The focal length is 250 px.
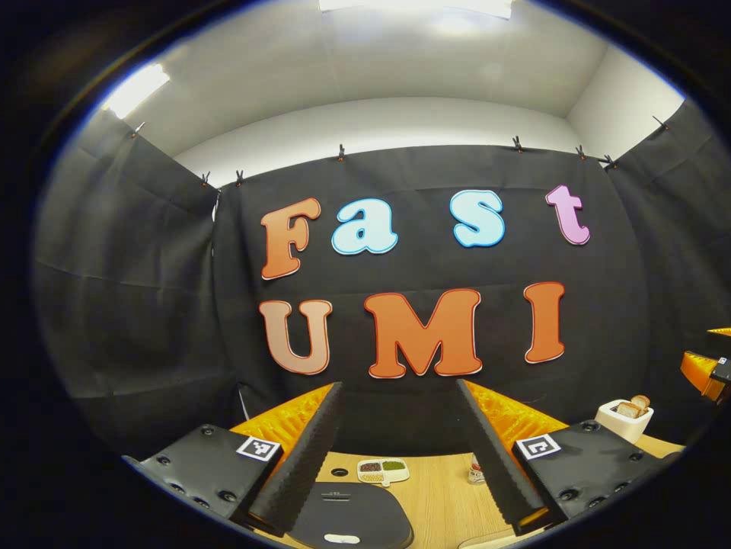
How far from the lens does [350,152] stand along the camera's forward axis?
3.582ft

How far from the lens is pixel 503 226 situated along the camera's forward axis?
691 millimetres

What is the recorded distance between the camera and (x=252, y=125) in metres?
1.319

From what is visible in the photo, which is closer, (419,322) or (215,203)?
(419,322)

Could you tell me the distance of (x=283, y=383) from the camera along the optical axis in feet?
2.798

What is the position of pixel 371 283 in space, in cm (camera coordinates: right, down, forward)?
(2.0, 3.2, 78.6)

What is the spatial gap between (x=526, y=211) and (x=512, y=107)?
1.190 m

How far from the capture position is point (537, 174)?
0.687 meters

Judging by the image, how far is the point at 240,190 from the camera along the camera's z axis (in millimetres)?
1104

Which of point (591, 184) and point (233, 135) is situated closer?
point (591, 184)

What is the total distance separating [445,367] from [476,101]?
175.3 cm

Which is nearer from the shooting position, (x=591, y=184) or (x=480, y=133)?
(x=591, y=184)

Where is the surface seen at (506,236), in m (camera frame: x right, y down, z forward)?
(0.453, -0.141, 0.682)

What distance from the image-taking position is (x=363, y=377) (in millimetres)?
739

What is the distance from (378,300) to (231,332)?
2.292 ft

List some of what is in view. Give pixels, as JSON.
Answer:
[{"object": "rice cooker", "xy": [353, 518]}]

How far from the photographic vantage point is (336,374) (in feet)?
2.528

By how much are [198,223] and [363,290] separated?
88.0 centimetres
